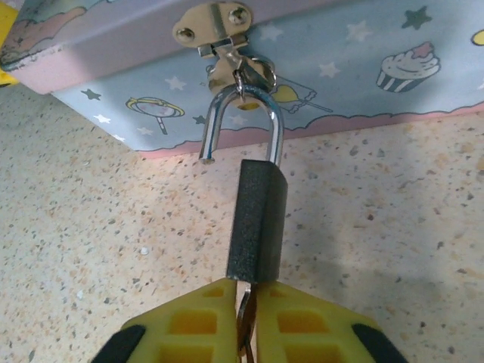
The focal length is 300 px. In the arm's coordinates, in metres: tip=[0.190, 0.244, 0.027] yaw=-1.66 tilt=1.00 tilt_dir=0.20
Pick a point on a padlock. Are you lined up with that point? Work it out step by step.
Padlock: at (258, 228)
Going straight down, the gripper lands at: (267, 300)
Error right in the picture ≈ 0.013 m (measured parallel to the ground, though from here the point appears left of the landing spot)
Error up in the picture ≈ 0.012 m
Picture right, in the arm's axes = (cos(yaw), sin(yaw)) = (cos(-1.66), sin(-1.66)) = (-0.089, -0.996)
Picture up, in the arm's axes = (-sin(yaw), cos(yaw)) = (0.996, -0.089)
Move = error right × picture right + error up × picture up = 0.013 × (-0.089, -0.996) + 0.012 × (0.996, -0.089) = (0.011, -0.014) m
Target = tip + move = (0.190, 0.244) + (0.011, -0.014) = (0.201, 0.230) m
Length of the move = √(0.011² + (-0.014)²) = 0.018 m
Lined up (within 0.02 m)? 0.018 < 0.02, so yes
